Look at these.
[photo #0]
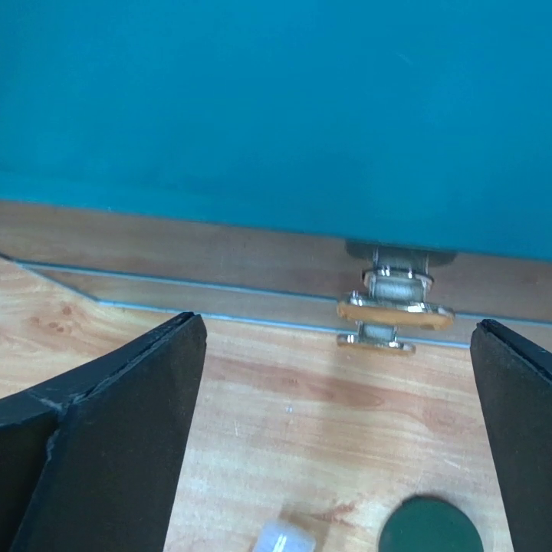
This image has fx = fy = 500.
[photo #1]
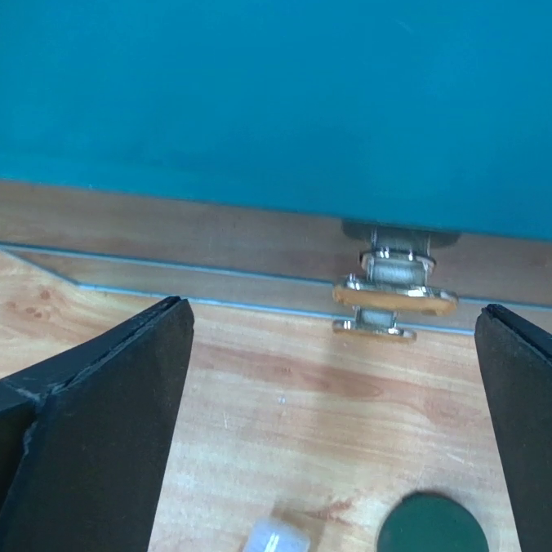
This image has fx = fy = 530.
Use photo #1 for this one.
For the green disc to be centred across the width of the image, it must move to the left.
